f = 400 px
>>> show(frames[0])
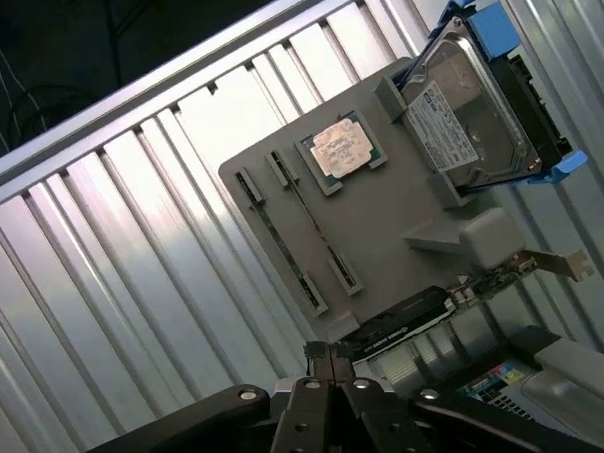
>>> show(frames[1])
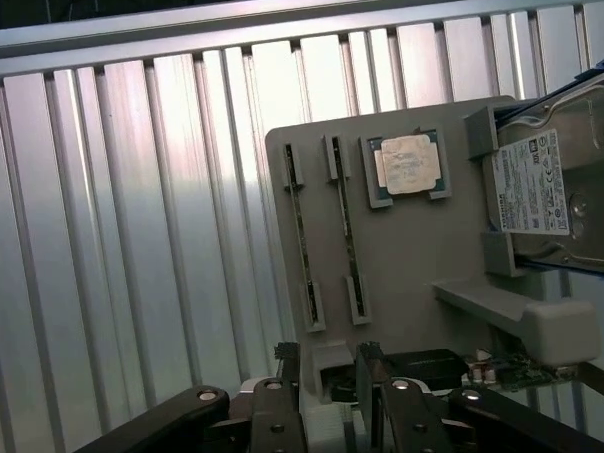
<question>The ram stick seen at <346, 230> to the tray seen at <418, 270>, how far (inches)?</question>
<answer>Measured in 3D, the distance from the ram stick seen at <346, 230> to the tray seen at <418, 270> is 2.7 inches.</answer>
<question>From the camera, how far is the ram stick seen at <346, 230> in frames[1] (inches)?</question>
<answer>Seen from the camera, the ram stick seen at <346, 230> in frames[1] lies at a depth of 12.0 inches.</answer>
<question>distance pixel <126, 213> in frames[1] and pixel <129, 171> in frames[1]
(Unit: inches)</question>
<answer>Taking depth into account, pixel <126, 213> in frames[1] and pixel <129, 171> in frames[1] are 1.3 inches apart.</answer>
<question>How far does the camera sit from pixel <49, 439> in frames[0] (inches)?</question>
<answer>Along the camera's viewing axis, pixel <49, 439> in frames[0] is 14.4 inches out.</answer>
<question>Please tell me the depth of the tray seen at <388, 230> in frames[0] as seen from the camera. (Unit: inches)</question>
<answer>The tray seen at <388, 230> in frames[0] lies at roughly 14.2 inches from the camera.</answer>
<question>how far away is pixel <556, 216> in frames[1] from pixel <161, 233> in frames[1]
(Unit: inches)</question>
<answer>Pixel <161, 233> in frames[1] and pixel <556, 216> in frames[1] sit about 11.0 inches from each other.</answer>
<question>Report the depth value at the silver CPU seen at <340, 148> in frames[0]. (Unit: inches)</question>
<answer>The distance from the camera to the silver CPU seen at <340, 148> in frames[0] comes out to 13.7 inches.</answer>
